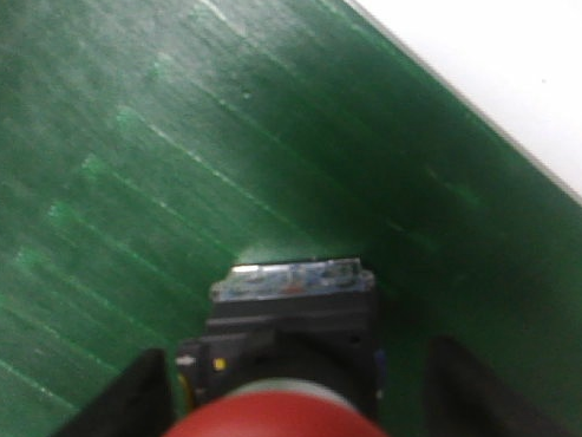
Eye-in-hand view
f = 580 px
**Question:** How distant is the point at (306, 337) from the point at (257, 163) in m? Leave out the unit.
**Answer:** 0.046

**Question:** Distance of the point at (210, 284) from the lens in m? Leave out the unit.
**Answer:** 0.145

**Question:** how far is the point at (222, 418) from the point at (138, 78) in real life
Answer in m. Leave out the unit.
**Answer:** 0.085

